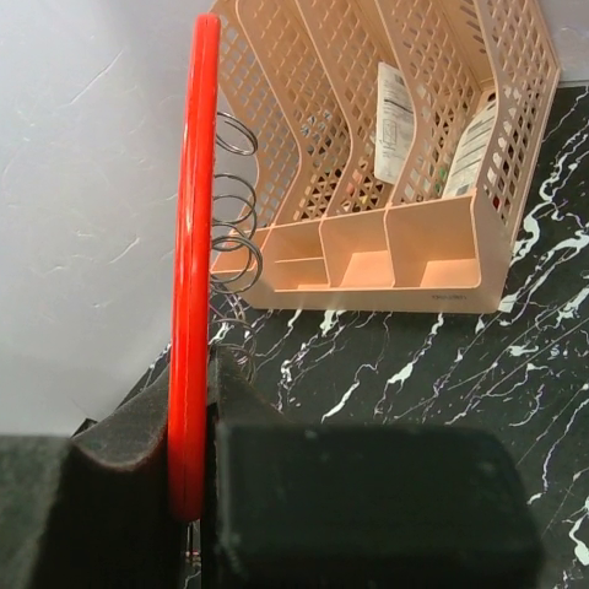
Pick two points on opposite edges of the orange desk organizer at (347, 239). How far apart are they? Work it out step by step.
Physical size: about 34.0 cm
Opposite edges: (257, 156), (536, 156)
Size in pixels = 536 - 257 = 279 px
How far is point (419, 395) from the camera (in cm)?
43.1
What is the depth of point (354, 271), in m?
0.544
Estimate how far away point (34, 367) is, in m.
0.737
